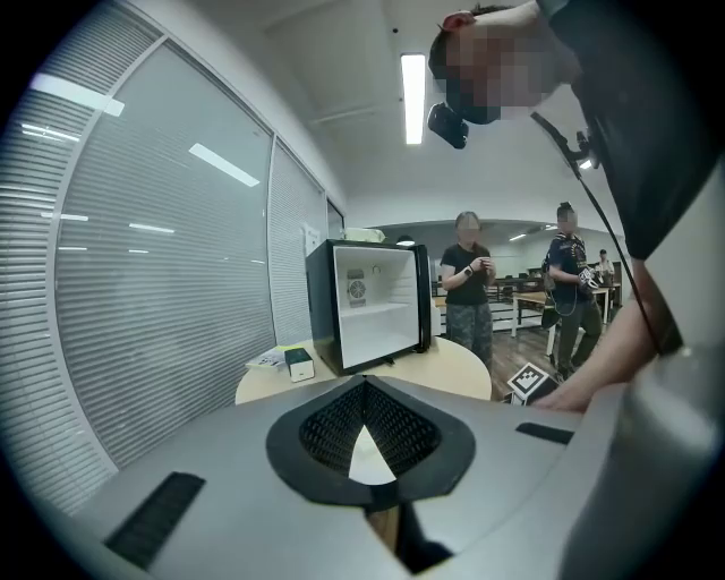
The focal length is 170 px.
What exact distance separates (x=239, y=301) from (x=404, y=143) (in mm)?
3302

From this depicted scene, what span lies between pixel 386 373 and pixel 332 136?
3.214 meters

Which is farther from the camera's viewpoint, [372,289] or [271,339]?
[271,339]

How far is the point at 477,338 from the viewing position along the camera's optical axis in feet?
4.028

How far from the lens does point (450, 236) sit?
3.029 meters

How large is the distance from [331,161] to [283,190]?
5.323 ft

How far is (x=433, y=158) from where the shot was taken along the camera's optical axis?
2.611 m

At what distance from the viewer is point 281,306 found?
4.110ft

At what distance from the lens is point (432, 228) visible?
9.894 ft

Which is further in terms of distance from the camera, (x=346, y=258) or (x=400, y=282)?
(x=400, y=282)

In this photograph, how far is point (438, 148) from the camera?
7.922 feet

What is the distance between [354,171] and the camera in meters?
2.967

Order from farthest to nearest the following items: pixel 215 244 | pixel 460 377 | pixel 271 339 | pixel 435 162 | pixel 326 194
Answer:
pixel 435 162
pixel 326 194
pixel 271 339
pixel 215 244
pixel 460 377

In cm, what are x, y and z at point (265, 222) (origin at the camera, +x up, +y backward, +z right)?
(49.6, -107.6, -68.4)

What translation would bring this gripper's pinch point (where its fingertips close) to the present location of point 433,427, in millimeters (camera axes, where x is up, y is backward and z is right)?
(-1, 55, 20)

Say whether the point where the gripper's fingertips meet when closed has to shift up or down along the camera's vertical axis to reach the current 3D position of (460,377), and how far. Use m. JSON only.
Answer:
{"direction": "down", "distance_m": 0.274}

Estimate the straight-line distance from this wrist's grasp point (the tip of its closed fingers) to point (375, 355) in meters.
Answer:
0.641

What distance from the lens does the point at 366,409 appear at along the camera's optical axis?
0.318ft

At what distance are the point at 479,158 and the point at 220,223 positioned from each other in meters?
4.003

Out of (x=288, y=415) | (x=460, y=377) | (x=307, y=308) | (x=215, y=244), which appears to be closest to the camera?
(x=288, y=415)

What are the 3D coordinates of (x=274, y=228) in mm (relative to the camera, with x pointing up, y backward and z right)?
(492, -1188, -670)

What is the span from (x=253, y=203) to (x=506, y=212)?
3974mm

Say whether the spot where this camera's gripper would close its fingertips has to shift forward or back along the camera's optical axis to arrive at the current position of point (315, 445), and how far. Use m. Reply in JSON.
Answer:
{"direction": "back", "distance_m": 0.048}

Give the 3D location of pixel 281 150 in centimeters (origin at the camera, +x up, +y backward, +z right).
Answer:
(127.1, -118.5, -71.8)

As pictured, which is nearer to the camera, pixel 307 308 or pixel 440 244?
pixel 307 308

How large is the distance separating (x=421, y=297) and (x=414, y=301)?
0.040 meters

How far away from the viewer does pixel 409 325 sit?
2.521ft
